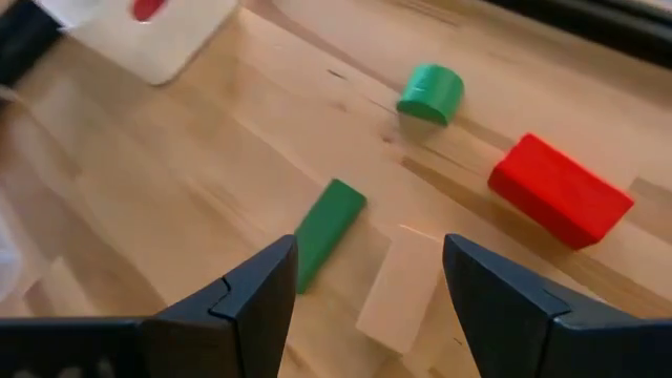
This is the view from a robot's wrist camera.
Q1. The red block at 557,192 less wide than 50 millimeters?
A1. Yes.

